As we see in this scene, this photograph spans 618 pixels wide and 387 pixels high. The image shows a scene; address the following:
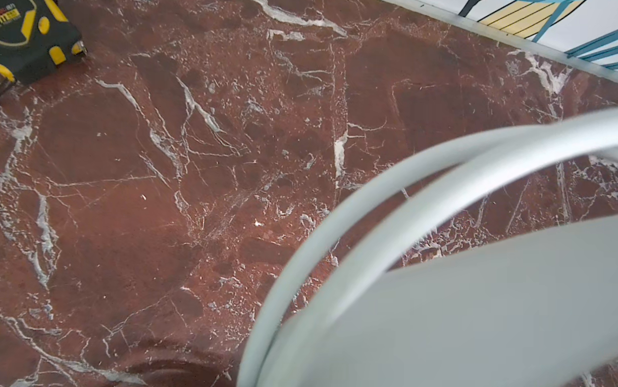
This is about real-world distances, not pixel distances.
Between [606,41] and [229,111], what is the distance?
48.1cm

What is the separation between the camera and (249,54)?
317 mm

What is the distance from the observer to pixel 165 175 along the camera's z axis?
0.273 m

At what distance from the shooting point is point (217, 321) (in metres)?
0.279

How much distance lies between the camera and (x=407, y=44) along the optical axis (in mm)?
392

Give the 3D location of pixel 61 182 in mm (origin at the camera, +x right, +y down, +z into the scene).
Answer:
(-196, -9, 239)

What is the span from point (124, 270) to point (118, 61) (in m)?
0.163

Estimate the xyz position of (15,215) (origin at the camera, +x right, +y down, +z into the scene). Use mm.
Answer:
(-224, 15, 223)

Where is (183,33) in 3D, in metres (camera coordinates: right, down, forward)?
(-0.113, -0.132, 0.293)

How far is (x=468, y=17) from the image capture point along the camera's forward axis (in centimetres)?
45.8

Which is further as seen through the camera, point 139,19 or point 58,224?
point 139,19

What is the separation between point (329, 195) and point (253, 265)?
0.321 ft

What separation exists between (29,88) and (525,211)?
0.511m

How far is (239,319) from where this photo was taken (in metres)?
0.287

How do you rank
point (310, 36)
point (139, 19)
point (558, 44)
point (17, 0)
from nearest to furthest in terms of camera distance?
point (17, 0)
point (139, 19)
point (310, 36)
point (558, 44)

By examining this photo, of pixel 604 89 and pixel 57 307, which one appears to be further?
pixel 604 89

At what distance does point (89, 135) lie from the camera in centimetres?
25.1

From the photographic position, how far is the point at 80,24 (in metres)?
0.258

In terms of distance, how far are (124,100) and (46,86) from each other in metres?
0.059

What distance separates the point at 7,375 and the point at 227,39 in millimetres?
312

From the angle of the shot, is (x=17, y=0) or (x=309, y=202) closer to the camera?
(x=17, y=0)

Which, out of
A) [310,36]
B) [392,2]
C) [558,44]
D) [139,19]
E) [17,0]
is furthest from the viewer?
[558,44]

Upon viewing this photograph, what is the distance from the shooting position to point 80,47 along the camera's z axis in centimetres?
23.9
